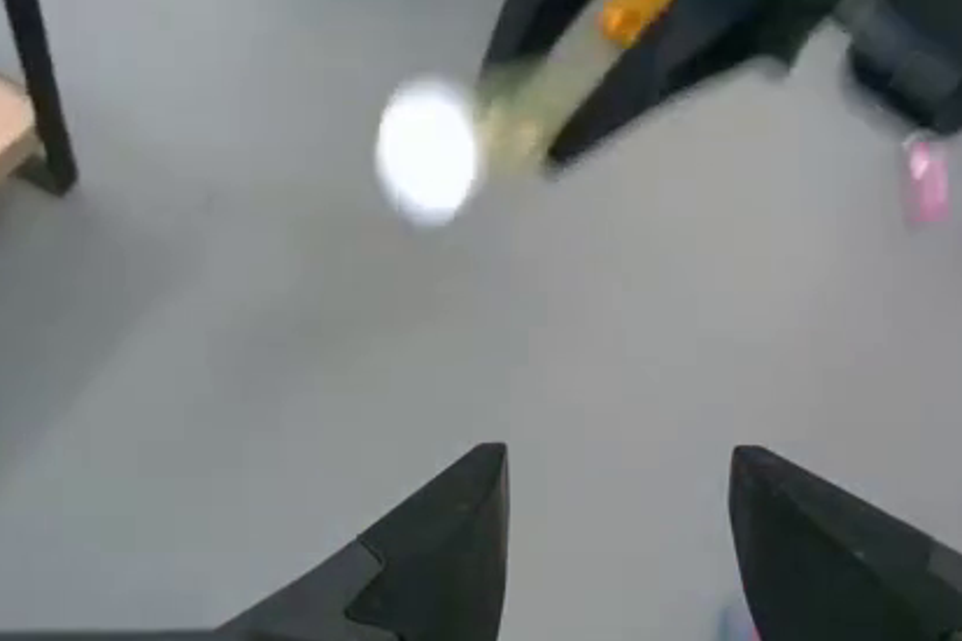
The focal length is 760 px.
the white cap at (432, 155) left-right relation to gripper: Left
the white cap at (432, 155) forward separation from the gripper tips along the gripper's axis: 3 in
